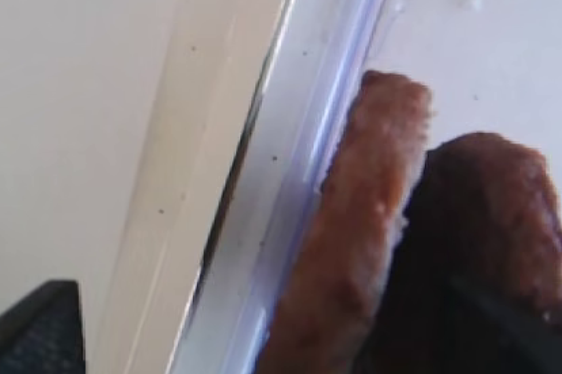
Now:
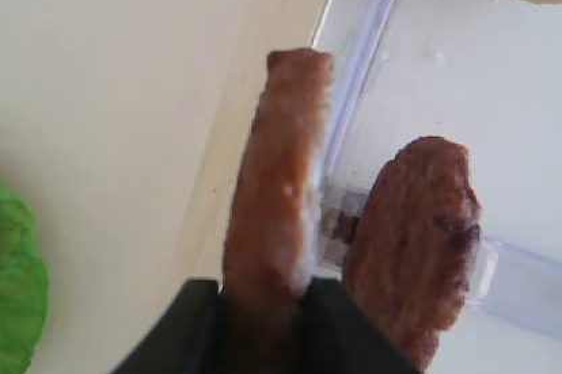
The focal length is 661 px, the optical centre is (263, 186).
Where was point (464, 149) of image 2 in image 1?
[541, 158]
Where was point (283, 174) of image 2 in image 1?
moved
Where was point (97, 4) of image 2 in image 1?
out of view
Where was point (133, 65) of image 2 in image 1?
[27, 34]
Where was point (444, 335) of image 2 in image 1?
out of view
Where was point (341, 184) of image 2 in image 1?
hidden
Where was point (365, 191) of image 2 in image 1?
hidden
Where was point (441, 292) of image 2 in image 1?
out of view
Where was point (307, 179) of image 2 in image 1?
moved
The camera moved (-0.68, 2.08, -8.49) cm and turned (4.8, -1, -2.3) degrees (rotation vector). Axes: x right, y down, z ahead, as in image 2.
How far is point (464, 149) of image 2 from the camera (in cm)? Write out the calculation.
Same point in image 1: (541, 158)
Lens distortion: small
Without the rotation = (541, 158) rotated by (-4.8, 1, 2.3) degrees = (555, 225)
Disparity in x = 555 - 464 = 91 px
Pixels from centre = 555 - 263 = 292 px
Depth = (focal length × move right - pixels from centre × move ahead) / disparity = (661 × (-0.68) - 292 × (-8.49)) / 91 = (-449.48 - (-2479.08)) / 91 = 2029.6 / 91 = 22.3 cm
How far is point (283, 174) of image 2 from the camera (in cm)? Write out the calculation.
Same point in image 1: it moved, so can't triangulate
Depth ≈ 10.9 cm
